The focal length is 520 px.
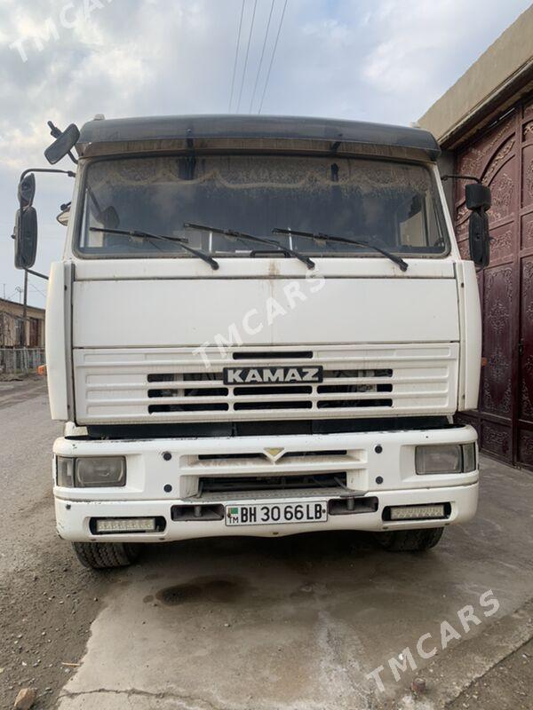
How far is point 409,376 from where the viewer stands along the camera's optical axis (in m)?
2.86

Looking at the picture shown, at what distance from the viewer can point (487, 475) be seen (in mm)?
5734

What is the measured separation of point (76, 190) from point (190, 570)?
2525 mm

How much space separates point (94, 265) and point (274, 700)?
2.26 meters

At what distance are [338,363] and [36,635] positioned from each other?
2167 millimetres

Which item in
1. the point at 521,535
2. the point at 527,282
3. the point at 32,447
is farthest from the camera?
the point at 32,447

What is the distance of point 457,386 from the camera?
113 inches

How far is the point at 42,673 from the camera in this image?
2.45 meters

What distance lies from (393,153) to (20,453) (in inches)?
250

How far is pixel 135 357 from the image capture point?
2723mm

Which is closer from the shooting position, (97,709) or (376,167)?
(97,709)

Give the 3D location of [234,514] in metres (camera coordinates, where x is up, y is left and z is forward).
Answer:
(-0.82, 0.16, 2.67)

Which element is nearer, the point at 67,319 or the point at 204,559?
the point at 67,319

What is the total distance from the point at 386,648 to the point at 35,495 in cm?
399

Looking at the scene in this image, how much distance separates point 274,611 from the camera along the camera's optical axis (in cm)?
290

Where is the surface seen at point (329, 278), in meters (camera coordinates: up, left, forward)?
(0.42, -0.34, 2.83)

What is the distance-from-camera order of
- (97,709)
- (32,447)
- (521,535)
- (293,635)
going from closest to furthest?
(97,709) → (293,635) → (521,535) → (32,447)

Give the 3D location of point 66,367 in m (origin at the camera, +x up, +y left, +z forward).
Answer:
(-0.07, 1.04, 2.69)

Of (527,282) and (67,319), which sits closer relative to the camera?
(67,319)

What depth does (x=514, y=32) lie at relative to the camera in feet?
18.2

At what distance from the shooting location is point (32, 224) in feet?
10.5

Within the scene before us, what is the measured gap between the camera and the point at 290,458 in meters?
2.77

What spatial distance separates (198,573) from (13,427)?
292 inches
